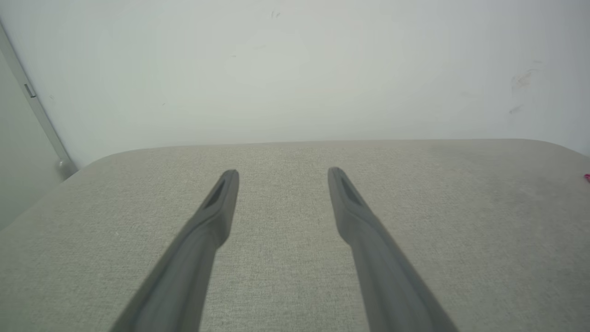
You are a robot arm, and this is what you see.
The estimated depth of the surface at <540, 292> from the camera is 0.203 m.
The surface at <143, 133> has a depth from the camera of 0.678 m.
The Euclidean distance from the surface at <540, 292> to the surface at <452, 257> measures 0.083 m.
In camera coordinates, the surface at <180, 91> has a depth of 0.619 m.
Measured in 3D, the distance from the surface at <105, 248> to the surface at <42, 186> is 0.636 m.
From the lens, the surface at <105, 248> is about 0.248 m away.
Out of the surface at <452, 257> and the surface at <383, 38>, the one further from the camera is the surface at <383, 38>.
